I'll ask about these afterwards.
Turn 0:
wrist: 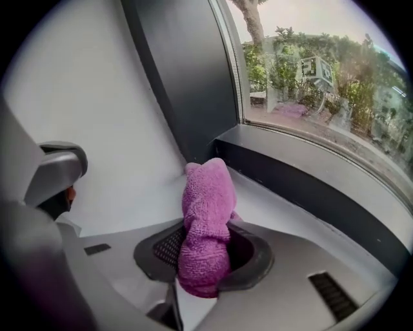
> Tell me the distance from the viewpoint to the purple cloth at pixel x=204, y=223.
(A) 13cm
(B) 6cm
B
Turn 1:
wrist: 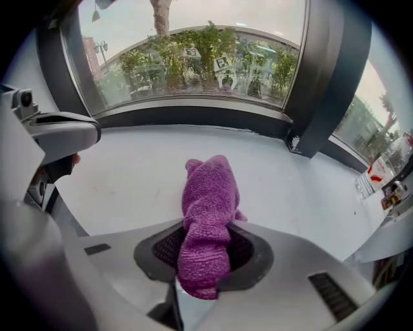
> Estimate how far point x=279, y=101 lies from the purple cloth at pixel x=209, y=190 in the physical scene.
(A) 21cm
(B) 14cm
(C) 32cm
C
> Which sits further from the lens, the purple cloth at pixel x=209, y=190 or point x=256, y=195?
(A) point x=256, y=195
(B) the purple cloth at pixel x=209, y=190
A
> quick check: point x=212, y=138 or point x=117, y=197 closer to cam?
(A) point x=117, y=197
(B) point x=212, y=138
A
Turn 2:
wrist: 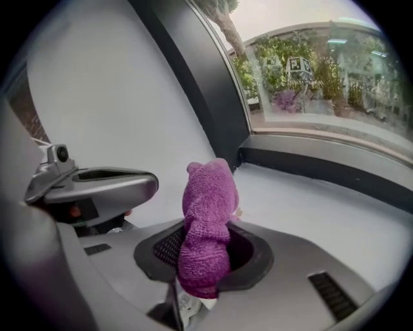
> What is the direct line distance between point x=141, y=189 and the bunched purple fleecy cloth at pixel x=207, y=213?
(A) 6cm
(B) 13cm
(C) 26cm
A
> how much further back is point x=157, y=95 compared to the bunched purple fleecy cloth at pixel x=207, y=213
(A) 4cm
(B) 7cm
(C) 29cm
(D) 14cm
B
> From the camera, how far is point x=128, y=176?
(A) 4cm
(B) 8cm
B
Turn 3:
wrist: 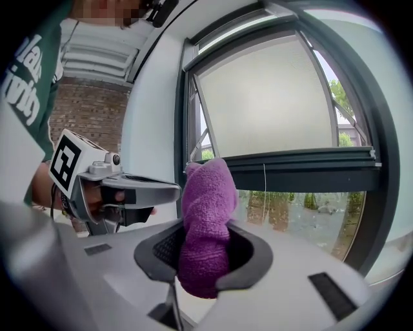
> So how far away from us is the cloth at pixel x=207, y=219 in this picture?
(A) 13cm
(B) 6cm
B
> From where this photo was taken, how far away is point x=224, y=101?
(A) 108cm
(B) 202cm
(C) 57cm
C
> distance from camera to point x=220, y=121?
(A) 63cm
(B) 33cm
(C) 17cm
A
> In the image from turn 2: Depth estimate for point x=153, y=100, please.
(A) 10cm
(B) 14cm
B
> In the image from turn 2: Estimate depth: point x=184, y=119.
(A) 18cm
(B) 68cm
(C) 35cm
A
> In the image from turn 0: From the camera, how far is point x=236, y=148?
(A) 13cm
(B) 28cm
A
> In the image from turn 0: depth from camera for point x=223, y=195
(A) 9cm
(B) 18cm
A
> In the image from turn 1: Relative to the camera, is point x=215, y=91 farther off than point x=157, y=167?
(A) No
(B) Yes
B
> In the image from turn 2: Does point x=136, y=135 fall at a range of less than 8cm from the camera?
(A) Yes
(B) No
B
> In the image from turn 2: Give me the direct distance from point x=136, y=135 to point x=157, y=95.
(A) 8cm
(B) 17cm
A
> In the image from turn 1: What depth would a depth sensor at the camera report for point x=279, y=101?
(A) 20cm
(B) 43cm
A
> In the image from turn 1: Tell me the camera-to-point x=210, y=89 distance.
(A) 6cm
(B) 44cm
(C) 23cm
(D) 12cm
C
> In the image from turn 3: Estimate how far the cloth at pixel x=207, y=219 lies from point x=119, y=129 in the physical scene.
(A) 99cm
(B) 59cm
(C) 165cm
C
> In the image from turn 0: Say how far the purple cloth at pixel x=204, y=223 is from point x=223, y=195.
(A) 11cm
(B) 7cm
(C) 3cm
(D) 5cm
C
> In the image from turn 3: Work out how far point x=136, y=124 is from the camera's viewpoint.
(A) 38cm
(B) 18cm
A
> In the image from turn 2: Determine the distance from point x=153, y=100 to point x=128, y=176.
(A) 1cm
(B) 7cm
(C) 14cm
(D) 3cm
C
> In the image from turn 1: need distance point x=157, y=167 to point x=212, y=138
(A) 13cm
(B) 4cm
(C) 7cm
A
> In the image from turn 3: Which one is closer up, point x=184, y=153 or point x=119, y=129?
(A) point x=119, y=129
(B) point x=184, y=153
B
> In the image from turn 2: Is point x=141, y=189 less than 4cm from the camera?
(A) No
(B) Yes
A
